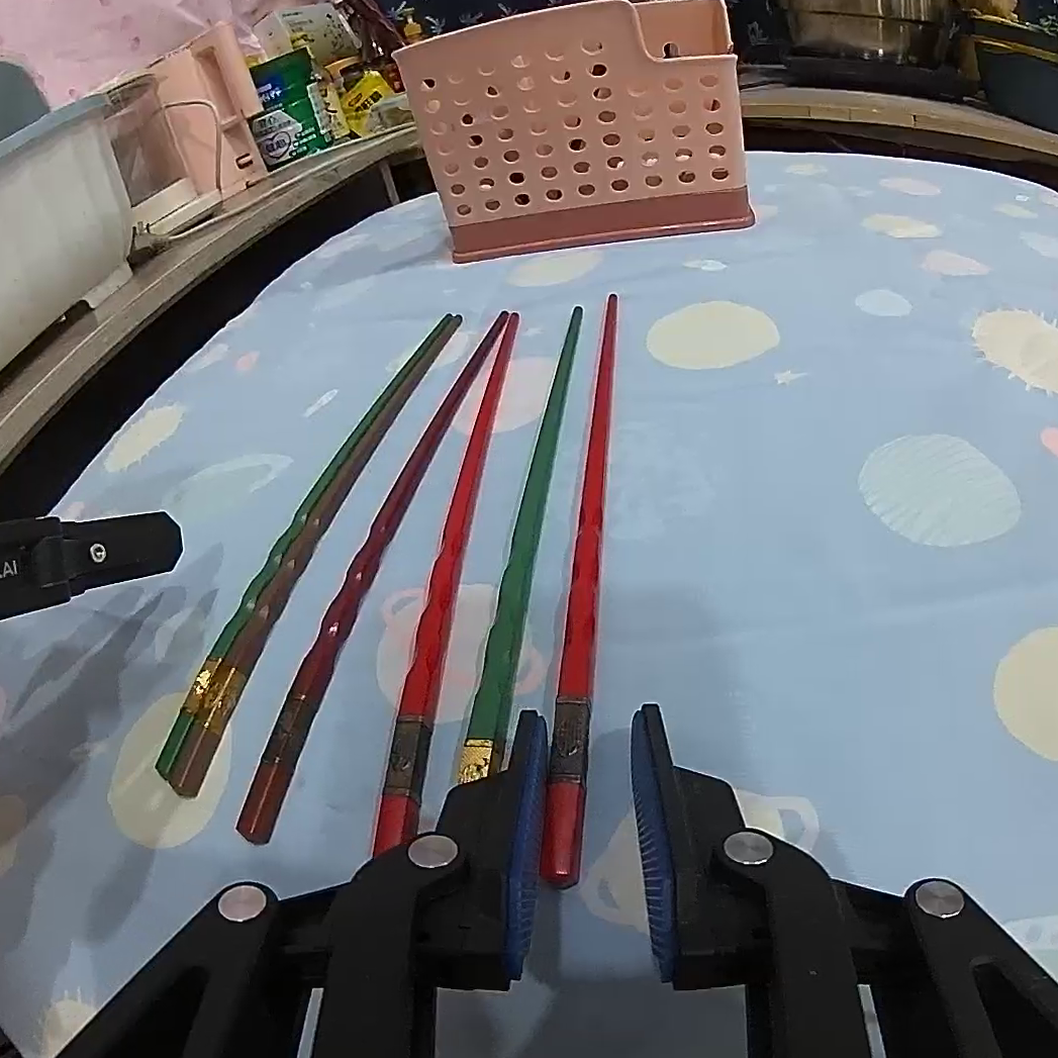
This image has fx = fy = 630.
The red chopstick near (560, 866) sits 11.2 cm from the camera.
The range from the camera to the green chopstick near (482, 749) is 13.1 cm.
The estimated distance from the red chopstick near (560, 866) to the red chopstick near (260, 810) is 7.7 cm.
